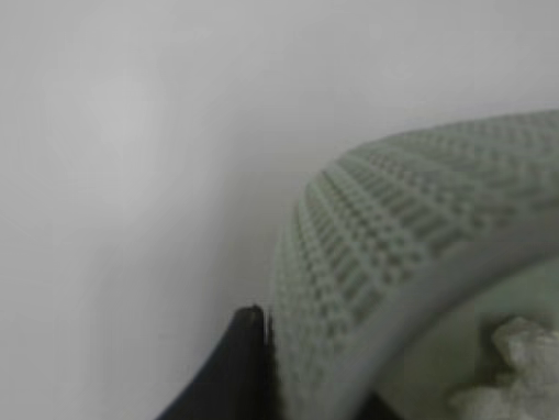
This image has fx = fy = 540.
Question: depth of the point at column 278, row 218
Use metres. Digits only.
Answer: 0.239

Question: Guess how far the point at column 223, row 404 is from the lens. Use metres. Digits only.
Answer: 0.080

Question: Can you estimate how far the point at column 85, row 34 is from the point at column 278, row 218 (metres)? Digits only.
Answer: 0.109

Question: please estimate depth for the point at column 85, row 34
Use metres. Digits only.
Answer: 0.212

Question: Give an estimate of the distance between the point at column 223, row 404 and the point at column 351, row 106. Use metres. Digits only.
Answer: 0.178

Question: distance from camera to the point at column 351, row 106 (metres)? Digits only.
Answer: 0.237

